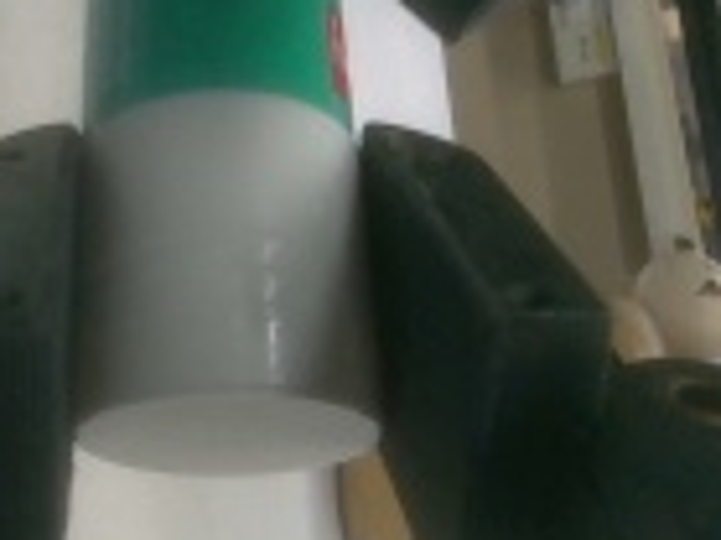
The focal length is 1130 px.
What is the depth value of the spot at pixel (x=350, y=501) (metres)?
~0.305m
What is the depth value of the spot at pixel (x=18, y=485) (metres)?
~0.067m
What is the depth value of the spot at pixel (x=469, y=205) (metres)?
~0.079m
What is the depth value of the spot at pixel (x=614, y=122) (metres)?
~1.623m
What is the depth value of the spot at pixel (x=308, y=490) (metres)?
~0.290m
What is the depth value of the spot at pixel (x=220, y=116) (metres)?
~0.077m
